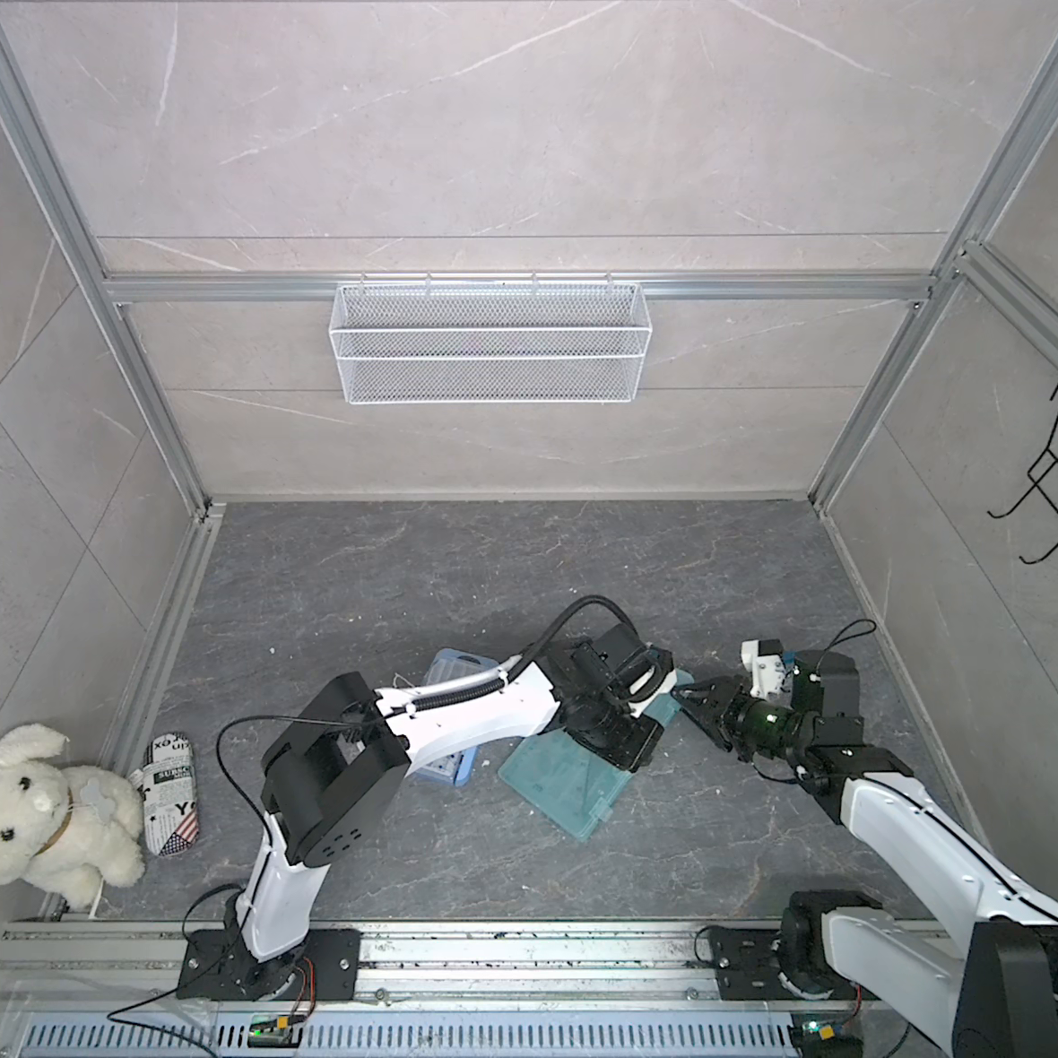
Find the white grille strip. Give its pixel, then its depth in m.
(50, 1035), 0.713 m
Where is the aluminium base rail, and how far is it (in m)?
(32, 961), 0.765 m
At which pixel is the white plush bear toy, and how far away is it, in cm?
(16, 814), 69.2 cm
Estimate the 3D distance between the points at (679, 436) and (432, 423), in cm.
43.8
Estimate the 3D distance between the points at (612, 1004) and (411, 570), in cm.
67.8
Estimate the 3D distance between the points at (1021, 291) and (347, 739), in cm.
93.7
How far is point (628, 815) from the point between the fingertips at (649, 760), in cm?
9.6
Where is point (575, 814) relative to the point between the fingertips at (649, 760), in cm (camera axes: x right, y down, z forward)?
-9.7, 5.9, -2.2
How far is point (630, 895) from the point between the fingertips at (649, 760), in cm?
16.2
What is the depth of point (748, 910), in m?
0.794
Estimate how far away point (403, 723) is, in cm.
51.2
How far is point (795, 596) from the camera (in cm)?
109.1
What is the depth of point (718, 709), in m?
0.752
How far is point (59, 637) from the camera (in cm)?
87.5
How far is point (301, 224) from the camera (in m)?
0.884
